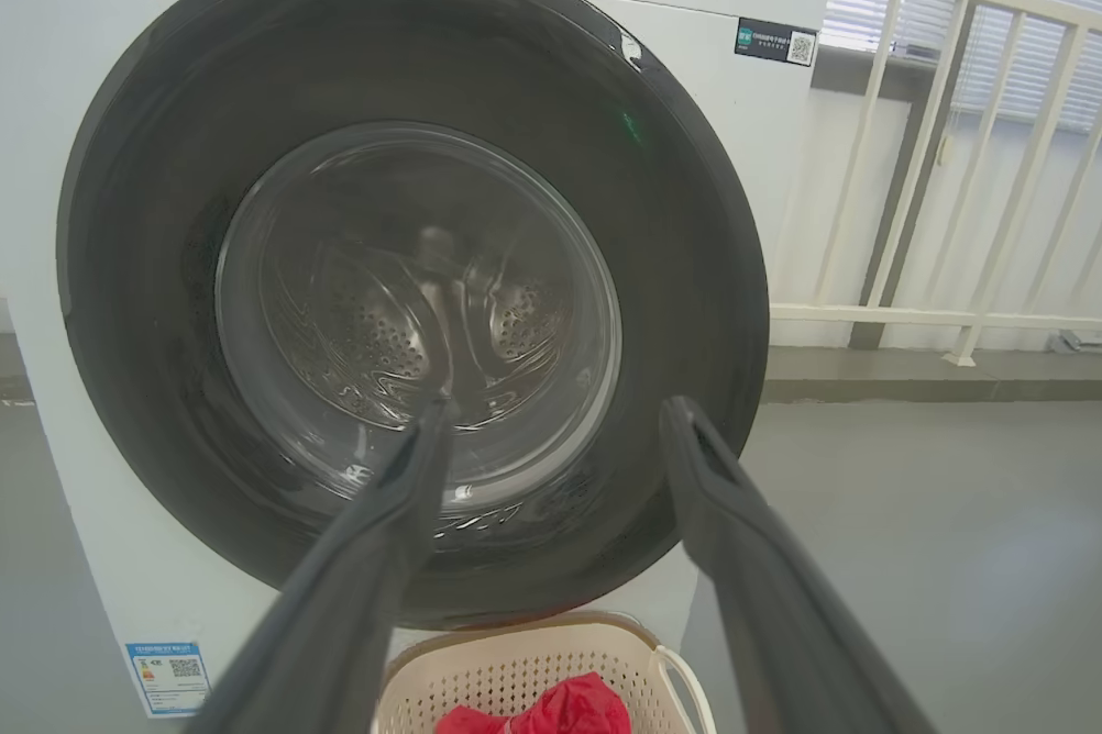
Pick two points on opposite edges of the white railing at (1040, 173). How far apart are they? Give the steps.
True size: about 86.0 cm
Endpoints: (1014, 327), (1069, 7)
Size in the image = sqrt((1069 - 1014)^2 + (327 - 7)^2) = 325 px
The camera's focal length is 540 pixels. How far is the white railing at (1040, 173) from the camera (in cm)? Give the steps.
Distance = focal length * true size / size in the image = 540 * 86.0 / 325 = 142.9 cm
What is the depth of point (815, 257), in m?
1.488
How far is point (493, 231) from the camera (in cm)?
41.7
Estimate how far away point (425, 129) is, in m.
0.349
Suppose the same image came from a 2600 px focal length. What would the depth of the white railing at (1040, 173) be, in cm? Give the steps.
Distance = focal length * true size / size in the image = 2600 * 86.0 / 325 = 688.0 cm
